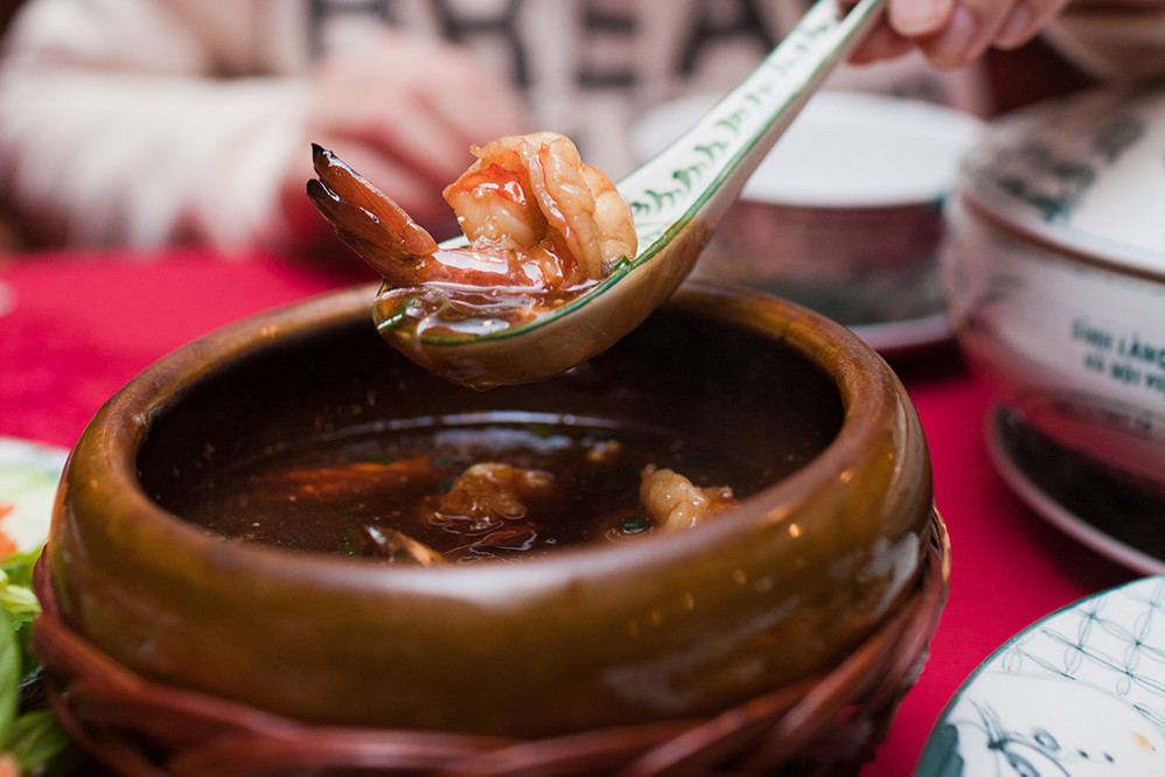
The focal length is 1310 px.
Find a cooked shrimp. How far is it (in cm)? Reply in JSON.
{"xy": [496, 216], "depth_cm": 29.5}
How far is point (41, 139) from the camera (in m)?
0.731
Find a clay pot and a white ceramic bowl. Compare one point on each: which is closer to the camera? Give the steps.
Clay pot: at (536, 608), depth ≈ 21.0 cm
White ceramic bowl: at (841, 208), depth ≈ 44.8 cm
Compare the depths: 21.0 < 44.8
Answer: clay pot
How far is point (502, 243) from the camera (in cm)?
29.6
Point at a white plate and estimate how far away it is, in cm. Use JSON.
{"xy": [842, 149], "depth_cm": 57.6}
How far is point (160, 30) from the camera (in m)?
0.785
